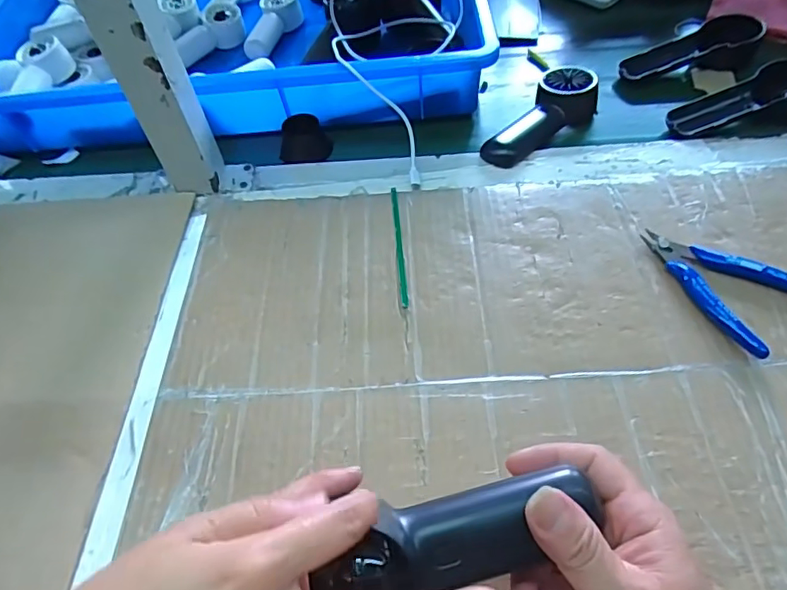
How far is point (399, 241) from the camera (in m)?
0.455
